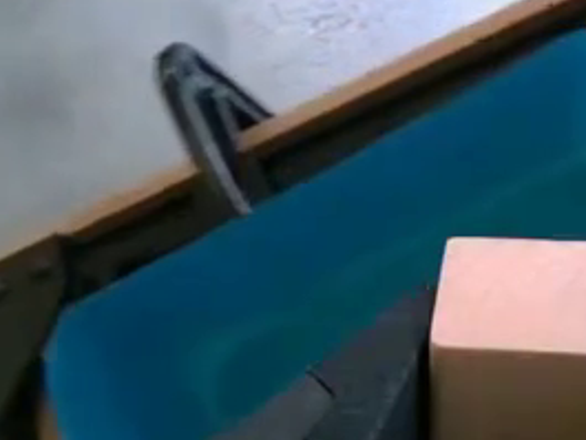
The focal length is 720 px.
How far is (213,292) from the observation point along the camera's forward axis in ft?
0.758

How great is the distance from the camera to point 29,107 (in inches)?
60.51

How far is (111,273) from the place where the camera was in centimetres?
28.1

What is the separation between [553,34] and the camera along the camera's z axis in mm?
236

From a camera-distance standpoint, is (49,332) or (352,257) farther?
(49,332)

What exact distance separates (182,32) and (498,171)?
1293 millimetres

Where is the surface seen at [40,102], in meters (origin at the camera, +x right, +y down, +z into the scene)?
(-0.478, -0.231, 1.530)

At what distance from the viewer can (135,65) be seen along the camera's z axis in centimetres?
146.3

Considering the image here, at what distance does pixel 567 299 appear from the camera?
0.084 m

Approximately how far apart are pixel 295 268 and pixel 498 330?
157 mm

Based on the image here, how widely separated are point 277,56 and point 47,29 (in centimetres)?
52.4

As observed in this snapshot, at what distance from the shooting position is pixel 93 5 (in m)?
1.551

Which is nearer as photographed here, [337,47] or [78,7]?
[337,47]

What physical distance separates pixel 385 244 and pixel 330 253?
0.021 meters

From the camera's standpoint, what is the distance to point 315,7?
1.342m

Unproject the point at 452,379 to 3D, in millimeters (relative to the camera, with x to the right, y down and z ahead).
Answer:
(18, 18, 79)

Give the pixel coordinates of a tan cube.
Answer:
[547,390]

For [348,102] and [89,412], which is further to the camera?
[348,102]

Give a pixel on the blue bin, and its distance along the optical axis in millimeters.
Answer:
(293, 304), 254 millimeters
